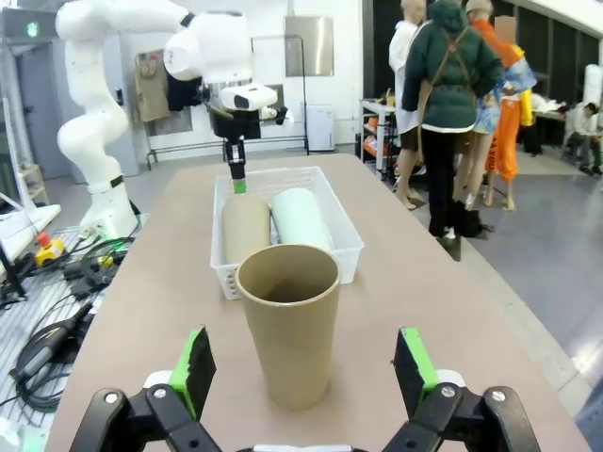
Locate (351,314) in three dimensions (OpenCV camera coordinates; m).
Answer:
(0.068, 0.106, 0.456)

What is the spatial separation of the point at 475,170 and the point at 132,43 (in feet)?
13.111

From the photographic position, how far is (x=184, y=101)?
3.689 m

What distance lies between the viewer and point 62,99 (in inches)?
139.56

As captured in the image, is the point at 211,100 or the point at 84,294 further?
the point at 84,294

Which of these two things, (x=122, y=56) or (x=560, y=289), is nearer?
(x=560, y=289)

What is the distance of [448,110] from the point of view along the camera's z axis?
1715 mm

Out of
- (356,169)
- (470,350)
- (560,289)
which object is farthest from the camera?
(560,289)

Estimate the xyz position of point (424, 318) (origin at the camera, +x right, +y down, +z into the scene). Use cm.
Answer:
(16.7, 11.1, 43.9)

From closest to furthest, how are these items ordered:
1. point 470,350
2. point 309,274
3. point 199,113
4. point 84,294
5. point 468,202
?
point 309,274, point 470,350, point 84,294, point 468,202, point 199,113

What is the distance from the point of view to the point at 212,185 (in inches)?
35.63

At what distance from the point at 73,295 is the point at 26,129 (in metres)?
4.883

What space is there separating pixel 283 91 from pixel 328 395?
4057 mm

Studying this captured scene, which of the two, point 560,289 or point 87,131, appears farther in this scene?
point 560,289

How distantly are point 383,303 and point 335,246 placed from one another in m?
0.146

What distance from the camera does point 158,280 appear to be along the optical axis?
0.538 metres

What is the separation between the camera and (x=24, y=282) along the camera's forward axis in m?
0.759

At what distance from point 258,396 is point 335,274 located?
0.176 m

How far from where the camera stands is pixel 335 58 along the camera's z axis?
3.835m

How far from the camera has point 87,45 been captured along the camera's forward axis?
659mm

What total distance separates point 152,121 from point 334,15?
262.6 cm

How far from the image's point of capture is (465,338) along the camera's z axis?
1.313ft

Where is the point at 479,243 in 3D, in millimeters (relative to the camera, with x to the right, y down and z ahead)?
(1250, 41, 2200)
